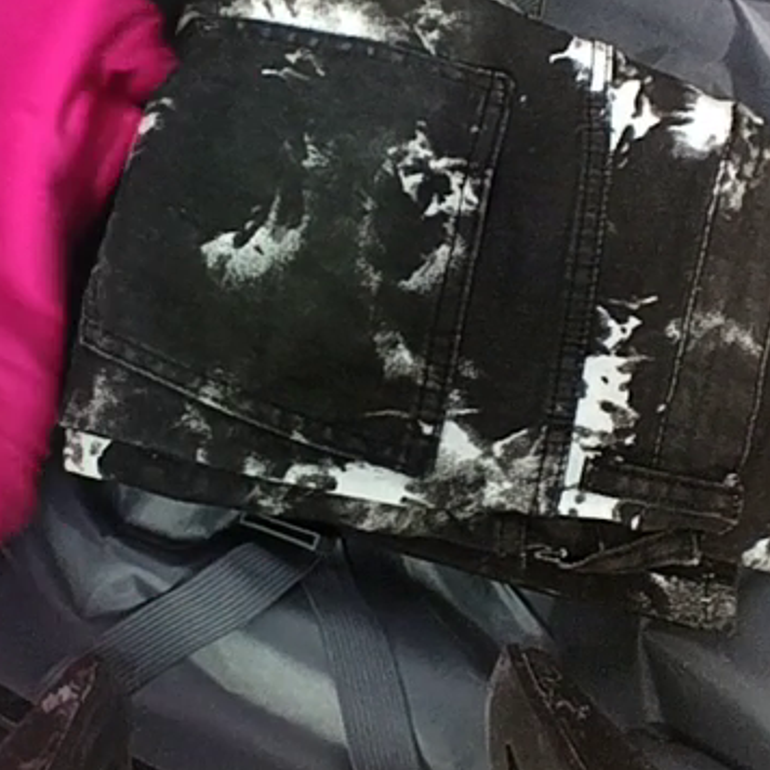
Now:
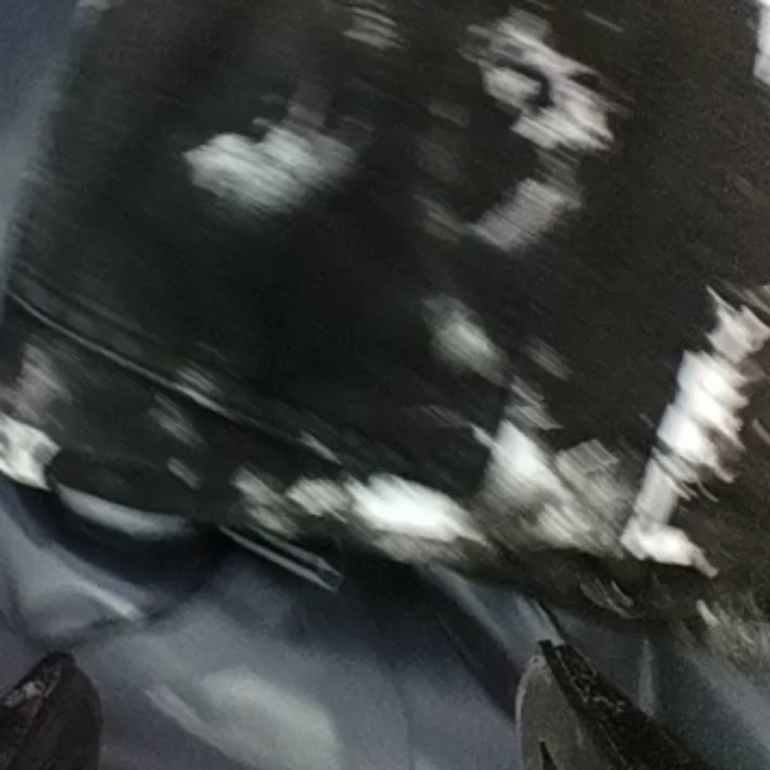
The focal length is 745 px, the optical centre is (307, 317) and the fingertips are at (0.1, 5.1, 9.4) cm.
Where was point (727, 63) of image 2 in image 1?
[577, 140]
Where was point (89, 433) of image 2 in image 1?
[138, 433]
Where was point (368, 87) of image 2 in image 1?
[314, 194]
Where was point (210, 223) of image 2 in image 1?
[214, 288]
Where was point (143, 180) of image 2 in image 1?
[169, 263]
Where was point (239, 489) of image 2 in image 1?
[249, 476]
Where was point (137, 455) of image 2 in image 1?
[172, 448]
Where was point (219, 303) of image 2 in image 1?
[224, 340]
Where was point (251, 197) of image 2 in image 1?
[242, 271]
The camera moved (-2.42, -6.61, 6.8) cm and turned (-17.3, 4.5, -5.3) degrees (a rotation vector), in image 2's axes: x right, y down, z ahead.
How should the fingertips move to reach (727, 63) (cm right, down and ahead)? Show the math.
Match in image 1: (577, 140)
Lens distortion: too large to triangulate
Estimated depth ≈ 17.6 cm
Right of the camera ≈ 11.7 cm
Down from the camera ≈ -7.1 cm
Offset = (right, down, depth) − fingertips = (11.7, -7.1, 17.6) − (0.1, 5.1, 9.4) = (11.6, -12.2, 8.2) cm
Would the fingertips close on that exact spot? no
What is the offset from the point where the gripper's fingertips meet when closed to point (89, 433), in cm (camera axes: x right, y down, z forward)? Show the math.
Match in image 1: (138, 433)
Lens distortion: small
Corrected for the turn = (138, 433) rotated by (17.3, -4.5, 5.3) degrees = (75, 187)
Parallax in y = 187 − 433 = -246 px
Pixels from centre = 187 − 317 = -130 px
Depth = (focal length × move down − pixels from centre × move ahead) / parallax = (745 × (-6.61) − (-130) × 6.8) / (-246) = (-4924.45 − (-884)) / (-246) = -4040.45 / (-246) = 16.4 cm
Right of the camera ≈ -5.0 cm
Down from the camera ≈ 2.6 cm
Offset = (right, down, depth) − fingertips = (-5.0, 2.6, 16.4) − (0.1, 5.1, 9.4) = (-5.1, -2.5, 7.0) cm
Would the fingertips close on that exact spot? no
